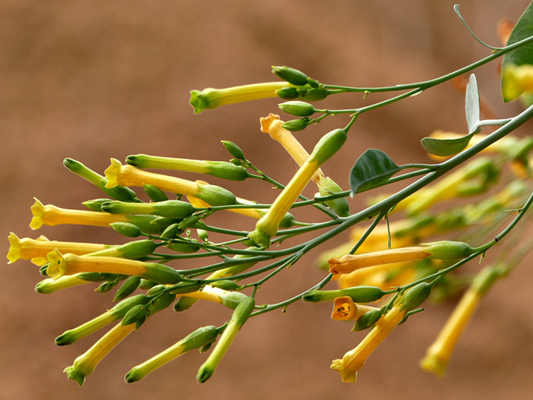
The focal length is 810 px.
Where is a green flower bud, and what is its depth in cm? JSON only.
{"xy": [226, 338], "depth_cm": 21.4}
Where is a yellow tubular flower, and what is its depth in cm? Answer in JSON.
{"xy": [108, 267], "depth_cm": 21.0}
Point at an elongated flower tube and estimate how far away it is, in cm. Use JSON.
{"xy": [399, 256], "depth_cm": 23.1}
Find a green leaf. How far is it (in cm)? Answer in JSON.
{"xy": [473, 105], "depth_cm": 23.9}
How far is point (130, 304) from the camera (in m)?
0.215
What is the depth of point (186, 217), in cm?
21.6
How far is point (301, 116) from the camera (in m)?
0.225
